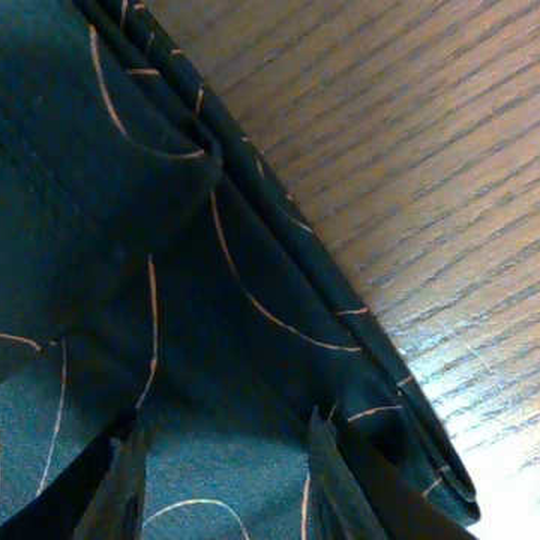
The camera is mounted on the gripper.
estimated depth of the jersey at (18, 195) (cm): 9
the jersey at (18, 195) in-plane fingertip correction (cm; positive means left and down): (4, -5)
